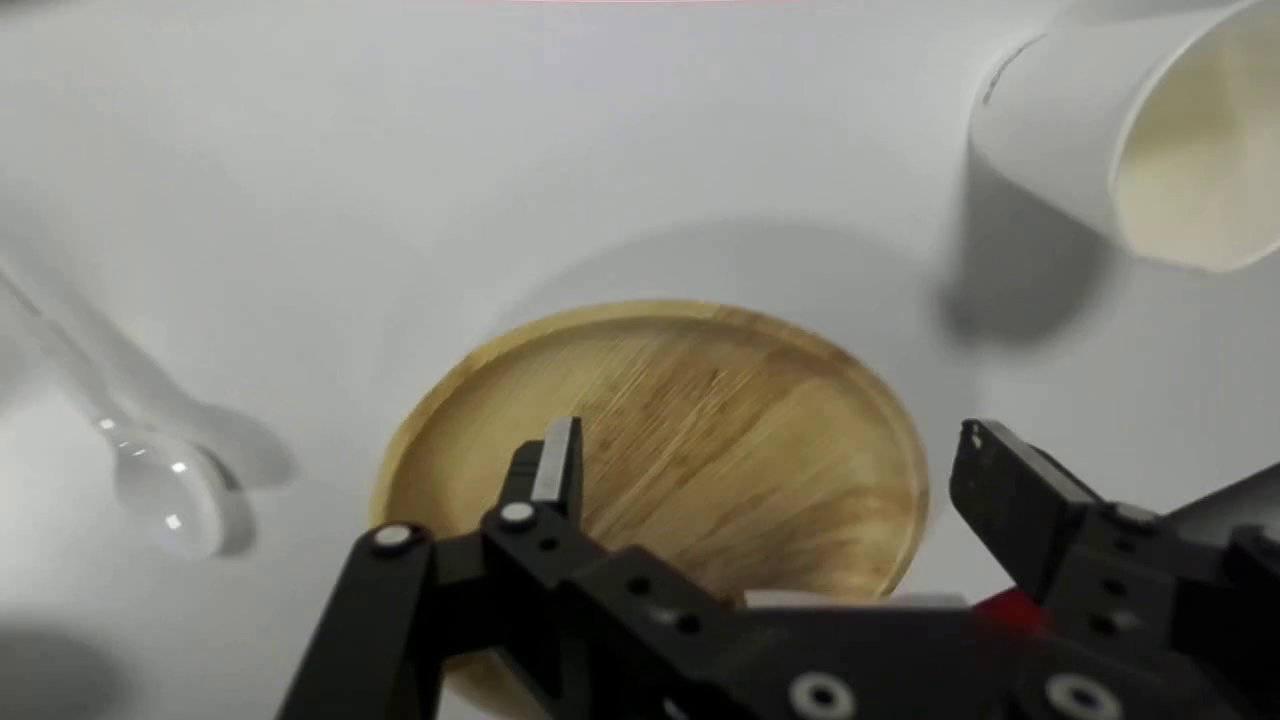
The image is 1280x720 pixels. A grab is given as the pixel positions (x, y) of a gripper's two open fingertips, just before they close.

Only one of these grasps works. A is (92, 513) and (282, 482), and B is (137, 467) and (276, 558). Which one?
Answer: A

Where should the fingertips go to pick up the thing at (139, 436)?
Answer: [[105, 492], [251, 466]]

